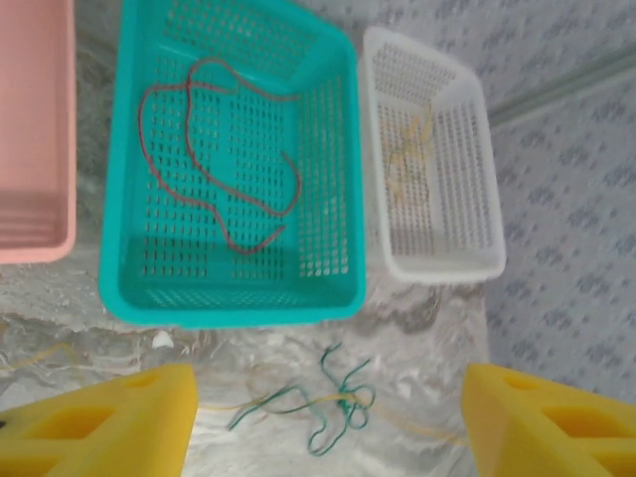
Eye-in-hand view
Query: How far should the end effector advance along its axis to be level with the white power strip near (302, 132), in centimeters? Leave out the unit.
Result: Not in the image.
Query: Locate the teal basket with one point.
Result: (229, 308)
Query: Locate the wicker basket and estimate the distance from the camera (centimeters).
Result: Not visible.
